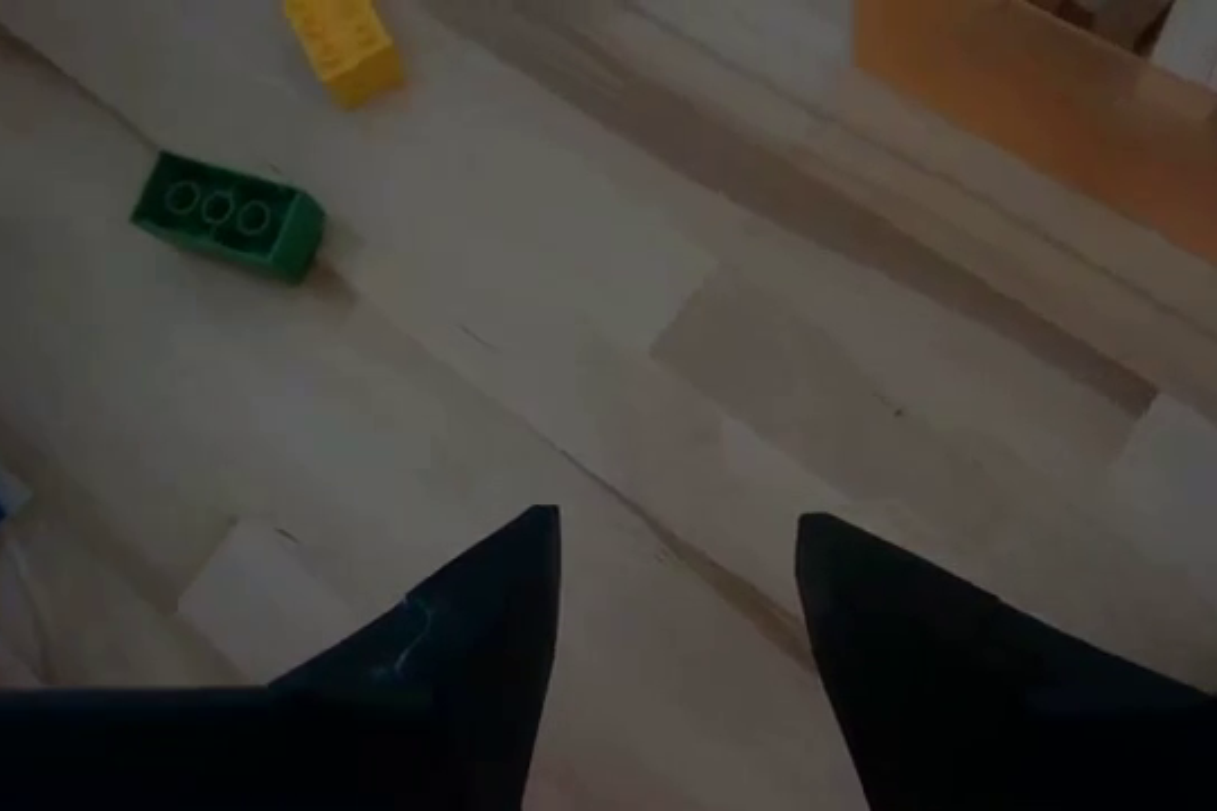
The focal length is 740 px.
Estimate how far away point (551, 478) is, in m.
0.265
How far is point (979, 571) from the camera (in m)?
0.243
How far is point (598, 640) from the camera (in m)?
0.252
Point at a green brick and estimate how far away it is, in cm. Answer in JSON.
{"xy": [228, 219], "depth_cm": 27.1}
